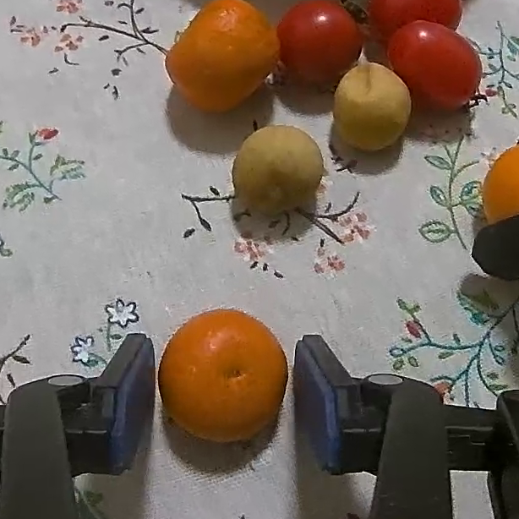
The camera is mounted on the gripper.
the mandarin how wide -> approximately 3.0 centimetres
